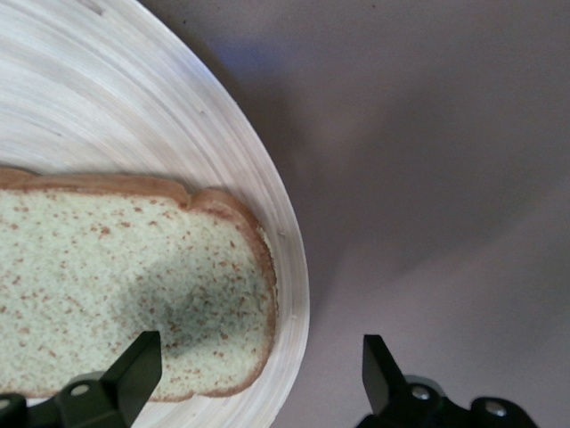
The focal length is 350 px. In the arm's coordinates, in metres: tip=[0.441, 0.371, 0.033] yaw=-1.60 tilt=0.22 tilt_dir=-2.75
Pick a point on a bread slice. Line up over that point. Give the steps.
Bread slice: pixel (109, 258)
Where the gripper would land: (264, 341)
Offset right in the picture ≈ -0.061 m
Offset up in the picture ≈ 0.048 m
Picture right, in the arm's axes = (cos(yaw), sin(yaw)) = (cos(-1.60), sin(-1.60)) = (-0.029, -1.000)
Picture up, in the arm's axes = (-sin(yaw), cos(yaw)) = (1.000, -0.029)
Move = offset right × picture right + offset up × picture up = -0.061 × (-0.029, -1.000) + 0.048 × (1.000, -0.029) = (0.050, 0.060) m
New position = tip + move = (0.441, 0.371) + (0.050, 0.060) = (0.491, 0.431) m
Length of the move = √(0.050² + 0.060²) = 0.078 m
Lined up before the move (within 0.02 m)? 0.078 ≥ 0.02, so no
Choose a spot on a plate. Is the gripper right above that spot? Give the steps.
Plate: pixel (105, 94)
Where the gripper would land: (264, 341)
Offset right in the picture ≈ -0.057 m
Offset up in the picture ≈ 0.111 m
Picture right, in the arm's axes = (cos(yaw), sin(yaw)) = (cos(-1.60), sin(-1.60)) = (-0.029, -1.000)
Picture up, in the arm's axes = (-sin(yaw), cos(yaw)) = (1.000, -0.029)
Move = offset right × picture right + offset up × picture up = -0.057 × (-0.029, -1.000) + 0.111 × (1.000, -0.029) = (0.113, 0.054) m
New position = tip + move = (0.441, 0.371) + (0.113, 0.054) = (0.554, 0.425) m
Length of the move = √(0.113² + 0.054²) = 0.125 m
Lined up (within 0.02 m)? 0.125 ≥ 0.02, so no
